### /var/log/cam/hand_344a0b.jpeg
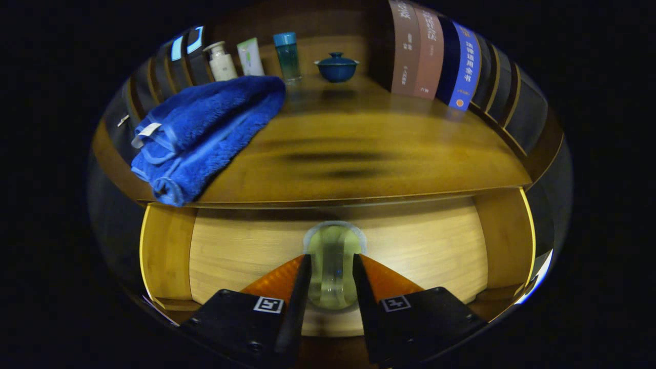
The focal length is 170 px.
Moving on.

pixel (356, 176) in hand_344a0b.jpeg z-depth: 112 millimeters
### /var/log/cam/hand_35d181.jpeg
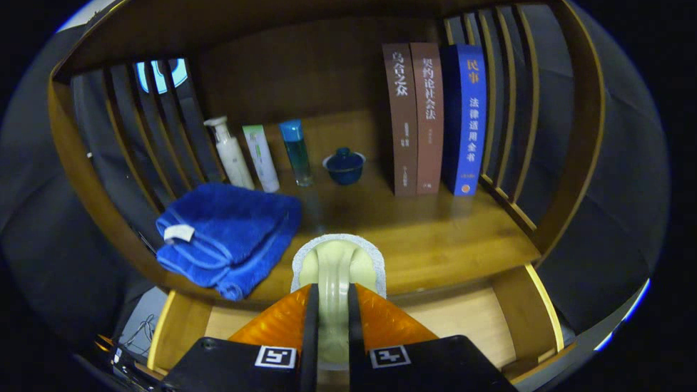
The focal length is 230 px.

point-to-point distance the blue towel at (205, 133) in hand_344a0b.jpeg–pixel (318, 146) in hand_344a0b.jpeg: 99 millimeters
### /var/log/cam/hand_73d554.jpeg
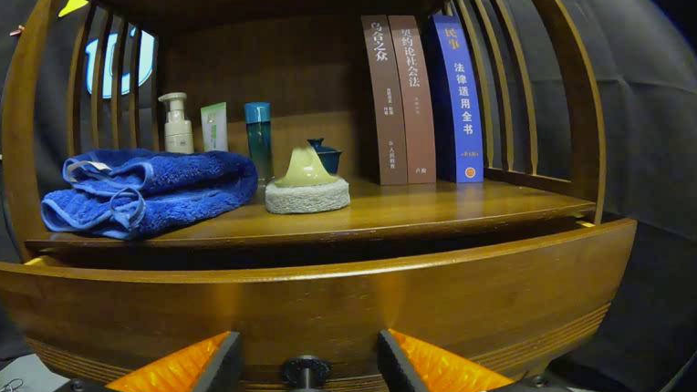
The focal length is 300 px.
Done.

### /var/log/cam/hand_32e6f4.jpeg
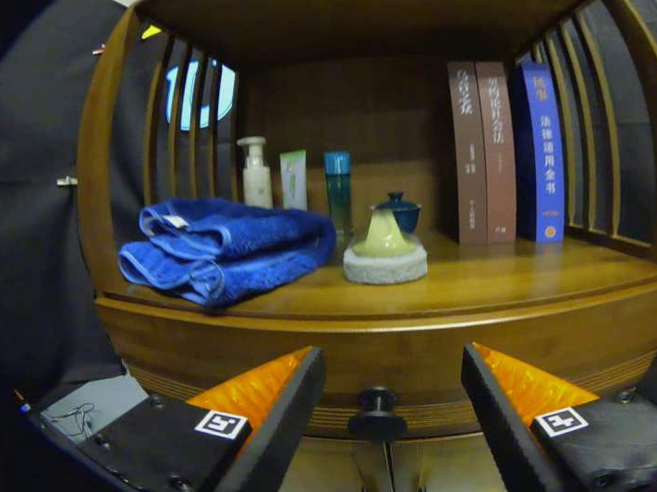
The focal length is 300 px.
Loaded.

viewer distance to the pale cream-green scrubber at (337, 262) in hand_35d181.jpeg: 151 millimeters
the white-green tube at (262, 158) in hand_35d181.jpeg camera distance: 397 millimeters
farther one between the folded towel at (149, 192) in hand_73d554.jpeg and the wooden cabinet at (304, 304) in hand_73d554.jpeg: the folded towel
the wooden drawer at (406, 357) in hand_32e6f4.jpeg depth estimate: 166 millimeters
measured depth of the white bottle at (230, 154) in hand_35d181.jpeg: 388 millimeters
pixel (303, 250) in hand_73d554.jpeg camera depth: 179 millimeters
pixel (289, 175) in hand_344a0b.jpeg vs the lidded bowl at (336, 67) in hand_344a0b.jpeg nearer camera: pixel (289, 175) in hand_344a0b.jpeg
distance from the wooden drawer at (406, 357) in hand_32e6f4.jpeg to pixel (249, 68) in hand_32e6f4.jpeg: 601 millimeters
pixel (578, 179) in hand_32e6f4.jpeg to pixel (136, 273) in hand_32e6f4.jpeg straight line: 541 millimeters
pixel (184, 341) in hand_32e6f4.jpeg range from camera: 203 millimeters
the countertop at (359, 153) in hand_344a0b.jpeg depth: 125 millimeters
